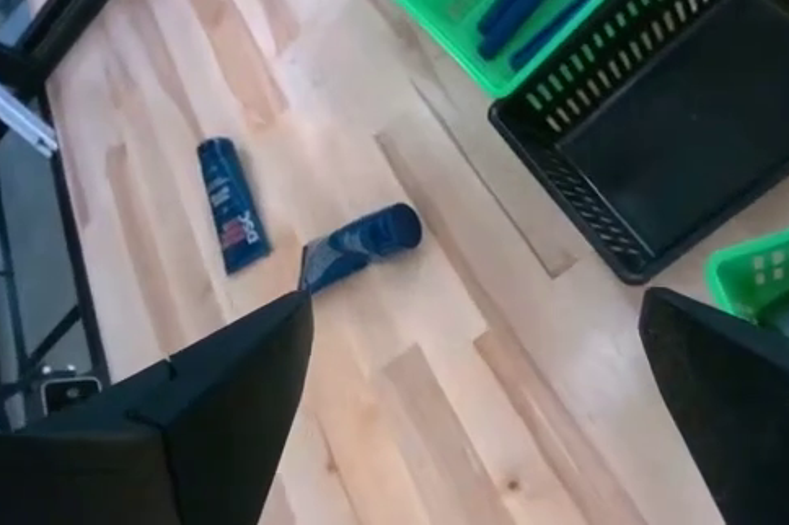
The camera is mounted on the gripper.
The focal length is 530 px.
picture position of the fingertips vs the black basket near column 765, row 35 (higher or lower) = lower
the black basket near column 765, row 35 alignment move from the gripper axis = 14.9 cm to the right, 5.4 cm up
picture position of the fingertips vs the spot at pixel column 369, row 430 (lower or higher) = higher
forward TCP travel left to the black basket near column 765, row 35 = 17.7 cm
